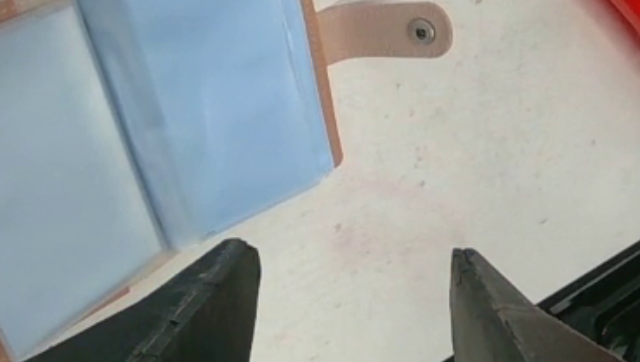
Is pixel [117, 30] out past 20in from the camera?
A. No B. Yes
A
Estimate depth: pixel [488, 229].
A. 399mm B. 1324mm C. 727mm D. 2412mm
A
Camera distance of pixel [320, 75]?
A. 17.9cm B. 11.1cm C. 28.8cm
C
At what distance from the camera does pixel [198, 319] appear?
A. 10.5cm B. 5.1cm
A
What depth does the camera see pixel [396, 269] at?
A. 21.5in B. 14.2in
B
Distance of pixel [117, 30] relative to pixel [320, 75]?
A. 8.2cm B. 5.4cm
A
